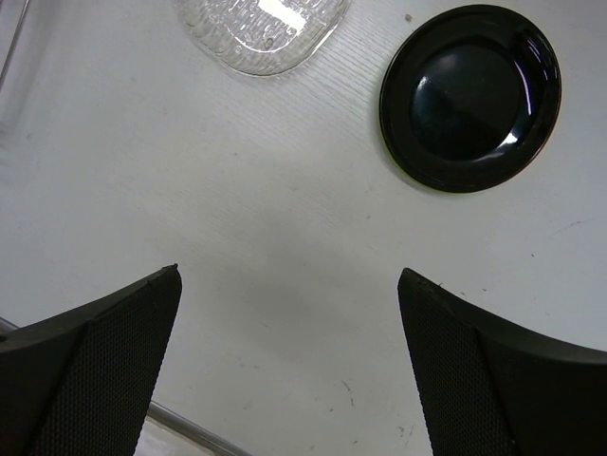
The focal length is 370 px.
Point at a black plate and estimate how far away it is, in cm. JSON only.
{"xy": [470, 97], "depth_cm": 31.8}
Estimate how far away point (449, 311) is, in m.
0.098
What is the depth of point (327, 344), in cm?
40.2
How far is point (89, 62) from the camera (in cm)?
34.3
